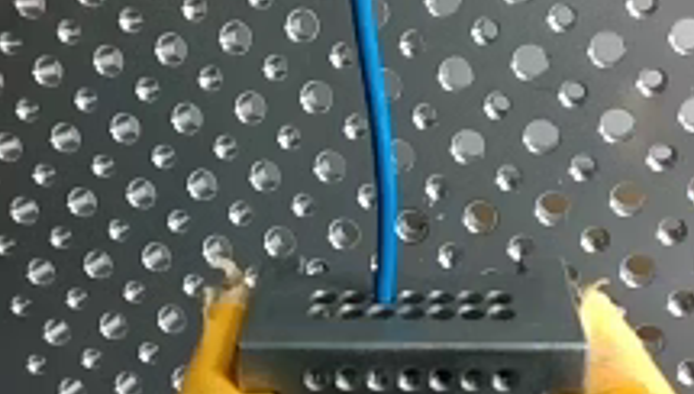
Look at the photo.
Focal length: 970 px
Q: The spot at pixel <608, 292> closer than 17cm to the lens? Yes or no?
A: No
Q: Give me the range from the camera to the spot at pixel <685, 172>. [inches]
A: Approx. 9.8in
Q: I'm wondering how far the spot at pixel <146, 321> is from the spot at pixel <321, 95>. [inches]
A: Approx. 3.6in
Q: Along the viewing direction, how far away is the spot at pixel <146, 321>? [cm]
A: Approx. 30.4cm
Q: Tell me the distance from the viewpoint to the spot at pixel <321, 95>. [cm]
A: Approx. 27.2cm
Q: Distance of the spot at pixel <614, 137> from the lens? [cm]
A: Approx. 25.3cm
